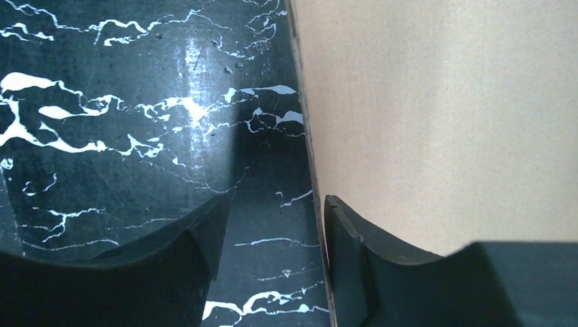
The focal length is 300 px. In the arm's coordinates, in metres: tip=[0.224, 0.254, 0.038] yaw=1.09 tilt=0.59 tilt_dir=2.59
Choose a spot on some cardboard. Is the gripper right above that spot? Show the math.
Cardboard: pixel (438, 80)
Where the gripper would land: (273, 185)
Gap right in the image ≈ 0.090 m
Gap up in the image ≈ 0.059 m
Image right, in the arm's axes = (cos(yaw), sin(yaw)) = (cos(1.09), sin(1.09)) = (0.462, 0.887)
Image up, in the arm's axes = (-sin(yaw), cos(yaw)) = (-0.887, 0.462)
Move = gap right × image right + gap up × image up = 0.090 × (0.462, 0.887) + 0.059 × (-0.887, 0.462) = (-0.011, 0.107) m
Goal = tip + move = (0.224, 0.254) + (-0.011, 0.107) = (0.213, 0.361) m
Distance to move = √((-0.011)² + 0.107²) = 0.108 m
Lined up (within 0.02 m)? 0.108 ≥ 0.02, so no
